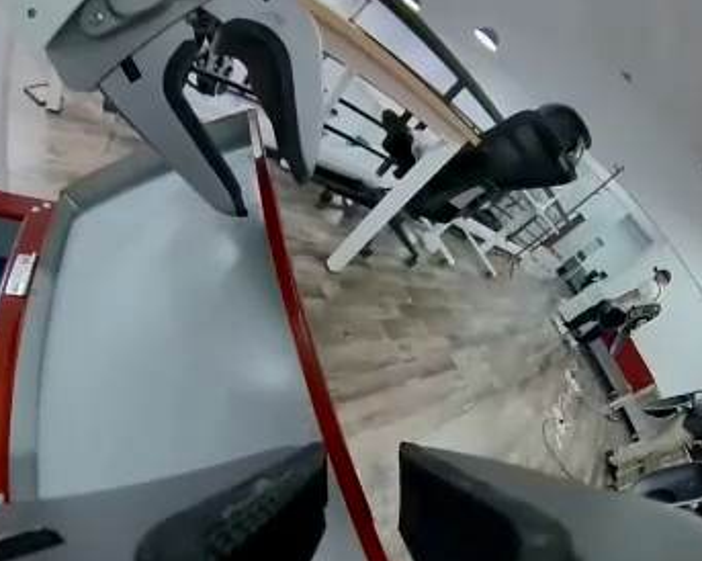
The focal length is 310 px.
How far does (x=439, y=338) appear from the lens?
5.034 feet

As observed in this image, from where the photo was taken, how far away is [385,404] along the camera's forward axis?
1039mm

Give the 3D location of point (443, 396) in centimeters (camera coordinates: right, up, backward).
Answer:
(40.3, -50.7, -127.1)

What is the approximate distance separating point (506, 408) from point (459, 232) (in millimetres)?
1927

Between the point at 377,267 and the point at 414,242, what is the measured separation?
0.63 m

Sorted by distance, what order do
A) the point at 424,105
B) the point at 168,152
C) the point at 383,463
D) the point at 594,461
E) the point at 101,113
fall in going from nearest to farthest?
the point at 168,152
the point at 424,105
the point at 383,463
the point at 101,113
the point at 594,461

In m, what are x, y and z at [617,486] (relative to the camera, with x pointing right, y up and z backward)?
(2.408, -1.845, -1.924)

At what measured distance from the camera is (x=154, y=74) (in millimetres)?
114

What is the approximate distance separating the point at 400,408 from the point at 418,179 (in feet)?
2.70

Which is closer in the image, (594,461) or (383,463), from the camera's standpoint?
(383,463)

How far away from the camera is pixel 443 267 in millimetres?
2168

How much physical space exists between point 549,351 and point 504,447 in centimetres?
193.3

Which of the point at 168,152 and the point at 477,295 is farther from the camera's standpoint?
the point at 477,295

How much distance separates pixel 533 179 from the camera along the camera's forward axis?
1163 mm

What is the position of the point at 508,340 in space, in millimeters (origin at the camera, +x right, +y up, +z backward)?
(1198, -454, -2169)

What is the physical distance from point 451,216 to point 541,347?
6.753ft

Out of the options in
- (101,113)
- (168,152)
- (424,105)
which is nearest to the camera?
(168,152)

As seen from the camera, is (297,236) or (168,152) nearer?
(168,152)

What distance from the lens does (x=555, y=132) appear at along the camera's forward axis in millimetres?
904

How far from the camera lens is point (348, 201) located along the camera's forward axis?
6.028 ft

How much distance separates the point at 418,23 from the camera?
1.28 metres

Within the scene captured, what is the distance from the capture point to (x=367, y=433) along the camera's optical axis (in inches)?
36.10

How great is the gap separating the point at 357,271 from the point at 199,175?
1.30 m
